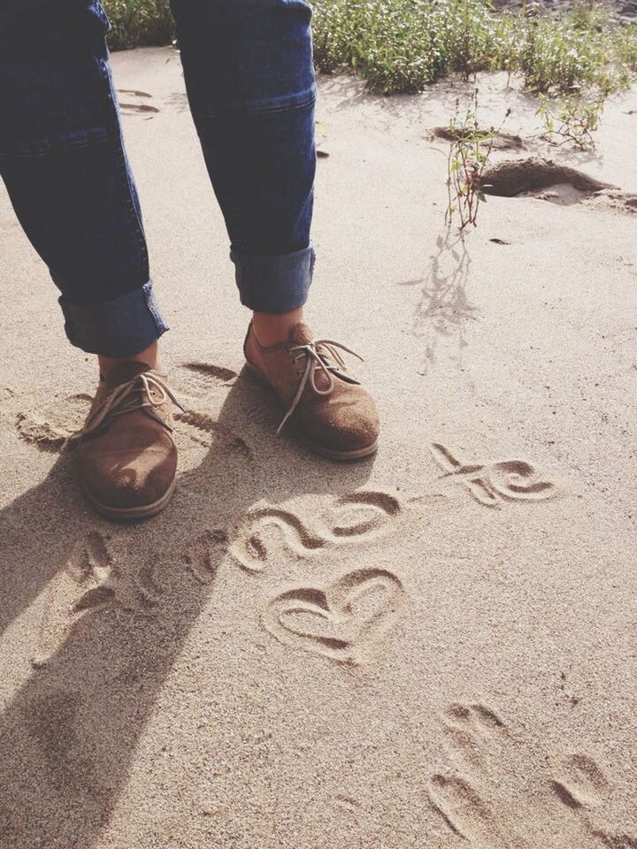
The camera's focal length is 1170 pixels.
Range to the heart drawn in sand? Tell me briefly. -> The depth is 1.3 meters.
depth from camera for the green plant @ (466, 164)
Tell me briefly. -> It's about 2.2 meters away.
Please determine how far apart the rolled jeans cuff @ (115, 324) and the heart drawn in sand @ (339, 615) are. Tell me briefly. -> About 0.4 meters apart.
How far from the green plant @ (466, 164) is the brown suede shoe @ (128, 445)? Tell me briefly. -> Just about 1.1 meters.
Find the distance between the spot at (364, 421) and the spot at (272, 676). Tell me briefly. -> roughly 0.4 meters
